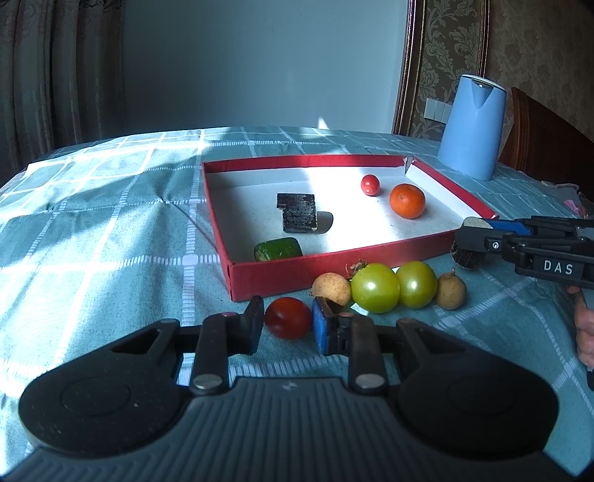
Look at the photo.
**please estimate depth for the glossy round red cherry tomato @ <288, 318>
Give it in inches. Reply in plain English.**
The distance from the camera to the glossy round red cherry tomato @ <288, 318> is 5.5in.

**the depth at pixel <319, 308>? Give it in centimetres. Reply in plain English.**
The distance from the camera to pixel <319, 308> is 12.7cm.

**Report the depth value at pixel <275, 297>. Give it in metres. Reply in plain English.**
The depth of pixel <275, 297> is 0.185m.

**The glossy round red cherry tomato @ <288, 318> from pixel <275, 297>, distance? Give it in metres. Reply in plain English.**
distance from the glossy round red cherry tomato @ <288, 318> to pixel <275, 297> is roughly 0.045m

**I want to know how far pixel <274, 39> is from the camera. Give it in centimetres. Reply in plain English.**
Along the camera's viewing axis, pixel <274, 39> is 90.9cm out.

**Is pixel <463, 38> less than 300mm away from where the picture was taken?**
No

